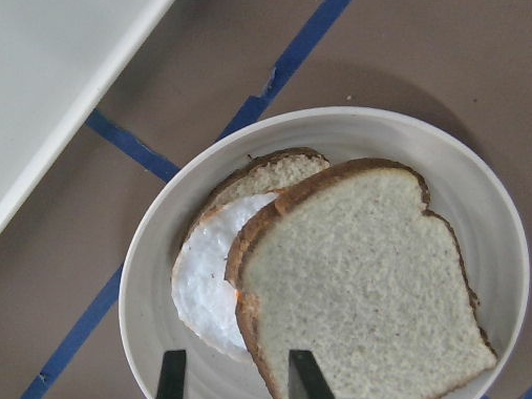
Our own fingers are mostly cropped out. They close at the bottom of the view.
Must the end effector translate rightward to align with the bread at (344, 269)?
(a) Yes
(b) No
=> (a) Yes
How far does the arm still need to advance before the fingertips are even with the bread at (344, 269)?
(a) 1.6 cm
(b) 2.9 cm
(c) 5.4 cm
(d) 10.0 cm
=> (c) 5.4 cm
